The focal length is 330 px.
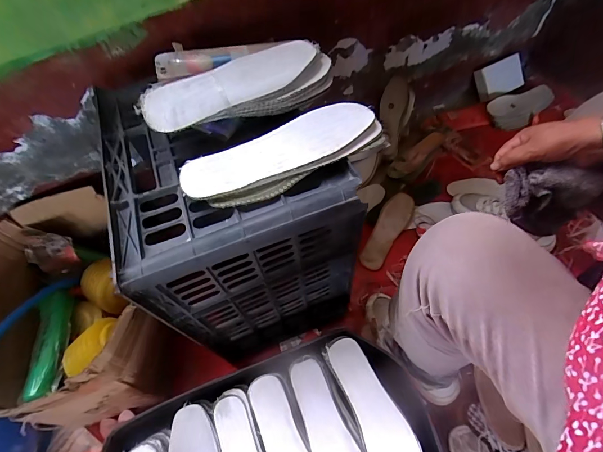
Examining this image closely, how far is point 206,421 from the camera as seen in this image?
0.525 m

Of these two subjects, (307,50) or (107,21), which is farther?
(107,21)

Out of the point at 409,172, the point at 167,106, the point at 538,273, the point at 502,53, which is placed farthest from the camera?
the point at 502,53

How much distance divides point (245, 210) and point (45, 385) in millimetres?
484

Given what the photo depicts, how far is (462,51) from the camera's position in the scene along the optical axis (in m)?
0.943

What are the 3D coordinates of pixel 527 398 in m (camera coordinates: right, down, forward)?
(0.206, 0.157, 0.300)

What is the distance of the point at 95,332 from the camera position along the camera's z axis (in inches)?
22.22

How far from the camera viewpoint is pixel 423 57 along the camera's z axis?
0.887 meters

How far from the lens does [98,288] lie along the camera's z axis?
0.612 metres

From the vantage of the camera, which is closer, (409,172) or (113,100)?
(113,100)

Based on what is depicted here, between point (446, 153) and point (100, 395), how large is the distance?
0.987 meters

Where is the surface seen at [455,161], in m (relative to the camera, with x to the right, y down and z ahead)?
(0.445, -0.186, 0.952)

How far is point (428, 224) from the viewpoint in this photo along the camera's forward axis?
855 mm

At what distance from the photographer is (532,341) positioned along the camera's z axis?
0.933ft

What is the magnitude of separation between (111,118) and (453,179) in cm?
83.4

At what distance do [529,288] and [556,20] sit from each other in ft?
3.669

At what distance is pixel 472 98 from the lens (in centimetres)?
112.8

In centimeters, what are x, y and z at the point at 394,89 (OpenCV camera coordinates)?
(25.3, -37.2, 89.9)

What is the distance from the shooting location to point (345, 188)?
35.5 cm

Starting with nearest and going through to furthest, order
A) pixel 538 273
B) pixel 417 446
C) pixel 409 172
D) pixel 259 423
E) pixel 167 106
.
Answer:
pixel 538 273, pixel 167 106, pixel 417 446, pixel 259 423, pixel 409 172

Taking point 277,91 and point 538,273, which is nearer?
point 538,273

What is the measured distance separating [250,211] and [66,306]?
1.631 feet

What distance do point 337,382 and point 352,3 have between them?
69.5 centimetres
